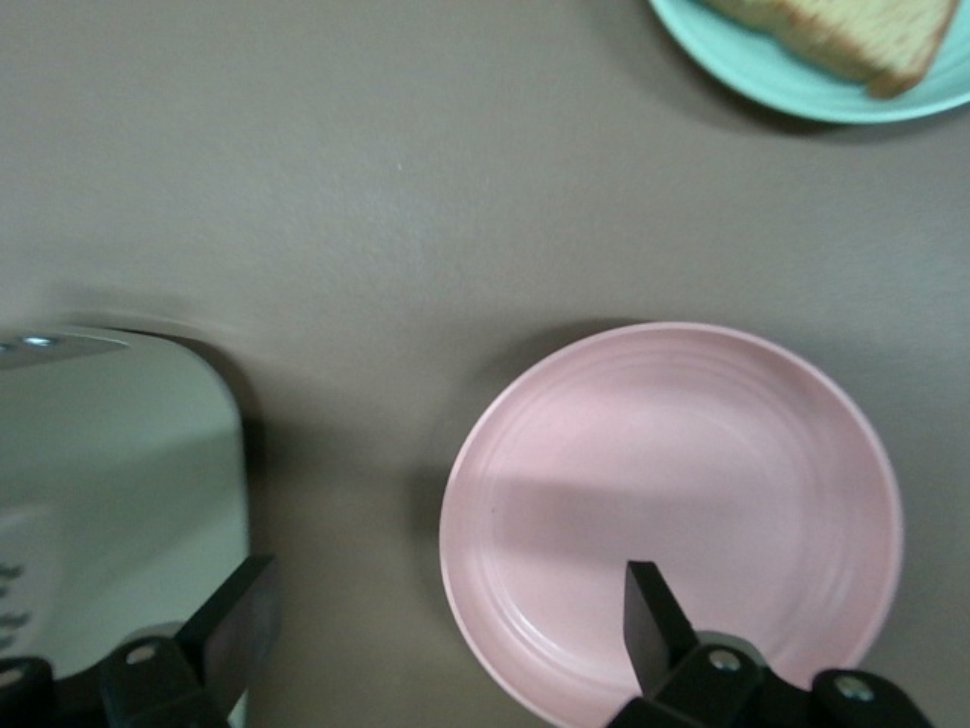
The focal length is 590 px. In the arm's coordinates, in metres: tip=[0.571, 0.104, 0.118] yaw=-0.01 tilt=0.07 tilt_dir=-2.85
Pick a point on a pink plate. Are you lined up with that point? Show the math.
Pink plate: pixel (688, 448)
Where the gripper would land: (482, 480)
Offset right in the image ≈ 0.096 m
Offset up in the image ≈ 0.012 m
Image right, in the arm's axes = (cos(yaw), sin(yaw)) = (cos(-0.01), sin(-0.01)) = (1.000, -0.010)
Image up, in the arm's axes = (-sin(yaw), cos(yaw)) = (0.010, 1.000)
Move = offset right * image right + offset up * image up = 0.096 * (1.000, -0.010) + 0.012 * (0.010, 1.000) = (0.096, 0.011) m
Goal = tip + move = (0.571, 0.104) + (0.096, 0.011) = (0.667, 0.115) m
Length of the move = sqrt(0.096^2 + 0.011^2) = 0.097 m
Lined up (within 0.02 m)? 0.097 >= 0.02, so no
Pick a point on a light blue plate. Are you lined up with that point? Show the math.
Light blue plate: pixel (743, 56)
Where the gripper would land: (482, 480)
Offset right in the image ≈ 0.111 m
Offset up in the image ≈ 0.178 m
Image right, in the arm's axes = (cos(yaw), sin(yaw)) = (cos(-0.01), sin(-0.01)) = (1.000, -0.010)
Image up, in the arm's axes = (-sin(yaw), cos(yaw)) = (0.010, 1.000)
Move = offset right * image right + offset up * image up = 0.111 * (1.000, -0.010) + 0.178 * (0.010, 1.000) = (0.113, 0.177) m
Goal = tip + move = (0.571, 0.104) + (0.113, 0.177) = (0.684, 0.281) m
Length of the move = sqrt(0.113^2 + 0.177^2) = 0.210 m
Lined up (within 0.02 m)? 0.210 >= 0.02, so no
